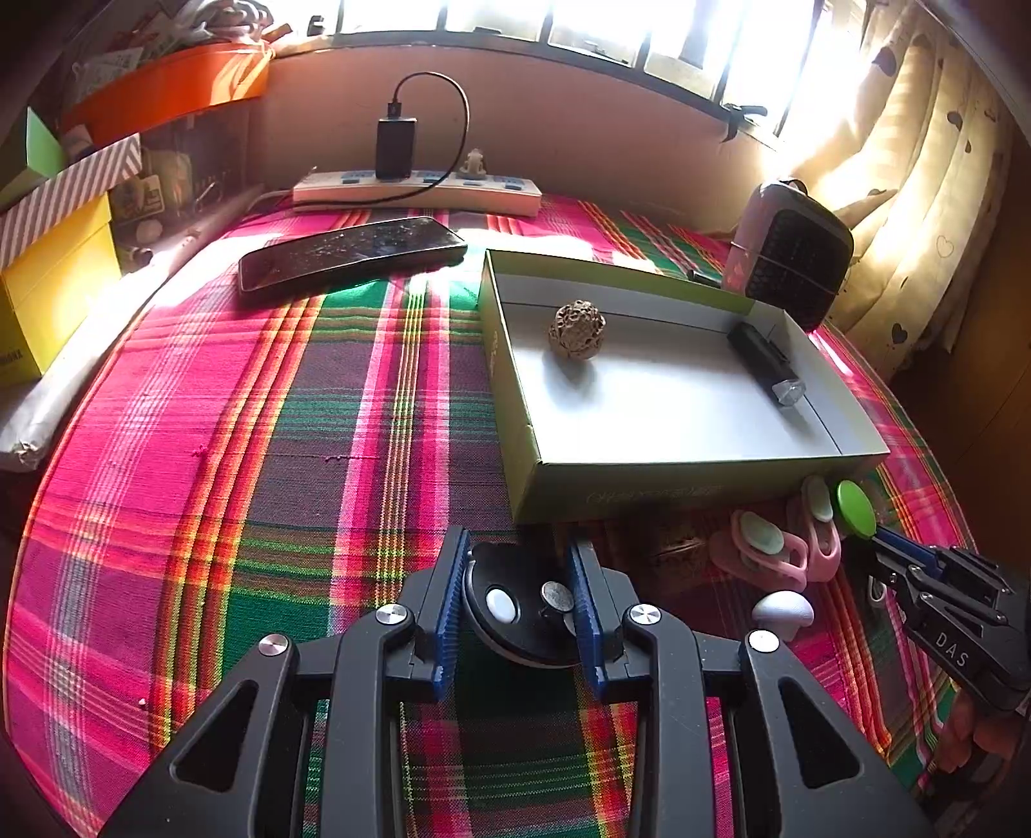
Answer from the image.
On the horizontal interval spanning the centers of the brown wrinkled walnut and the black phone, which end, left or right, is the brown wrinkled walnut at?
Answer: right
In a right-to-left scan of the image, is the plaid cloth at [249, 476] met before or after the midpoint?
Answer: after
Suppose the brown wrinkled walnut and the black phone trade spots. Would the brown wrinkled walnut then be the one farther right in the image?
Answer: no
With depth measured from the camera, does `depth(the round disc-shaped gadget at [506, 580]) > depth(the brown wrinkled walnut)` hold?
Answer: no
